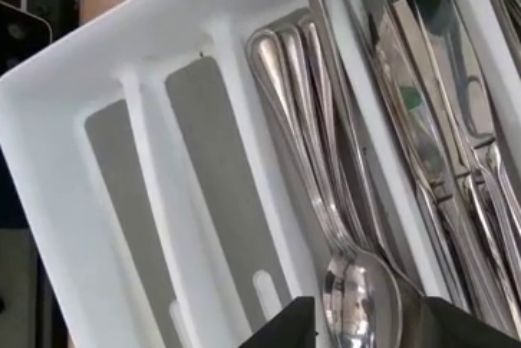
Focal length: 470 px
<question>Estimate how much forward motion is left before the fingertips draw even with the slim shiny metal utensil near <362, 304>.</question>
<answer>Roughly 0.090 meters.</answer>
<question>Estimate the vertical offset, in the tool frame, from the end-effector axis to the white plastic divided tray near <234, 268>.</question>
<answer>Down by 0.049 meters.</answer>
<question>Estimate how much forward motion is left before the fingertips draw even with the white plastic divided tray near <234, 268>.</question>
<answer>Roughly 0.147 meters.</answer>
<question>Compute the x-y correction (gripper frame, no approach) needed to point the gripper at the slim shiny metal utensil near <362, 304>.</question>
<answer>Right by 0.005 meters; down by 0.042 meters.</answer>
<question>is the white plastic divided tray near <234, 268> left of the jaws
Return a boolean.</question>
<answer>True</answer>
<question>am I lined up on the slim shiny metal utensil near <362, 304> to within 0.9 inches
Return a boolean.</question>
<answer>False</answer>
